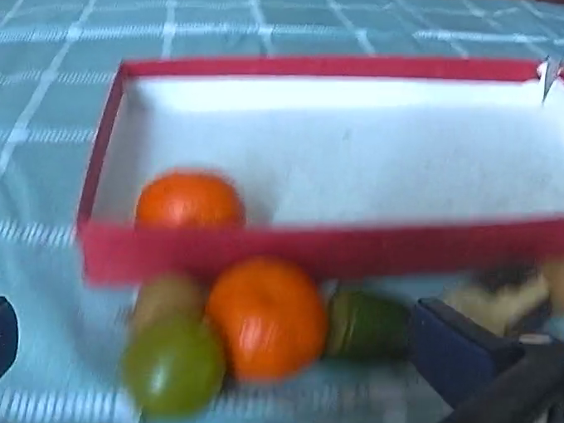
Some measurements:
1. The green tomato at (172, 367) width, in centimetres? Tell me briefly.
roughly 3.3 centimeters
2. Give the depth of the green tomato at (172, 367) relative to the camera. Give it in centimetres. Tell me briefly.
Somewhere near 18.0 centimeters.
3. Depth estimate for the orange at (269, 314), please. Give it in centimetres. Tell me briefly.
About 20.0 centimeters from the camera.
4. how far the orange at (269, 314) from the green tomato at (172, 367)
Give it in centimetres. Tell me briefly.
Straight line: 3.9 centimeters.
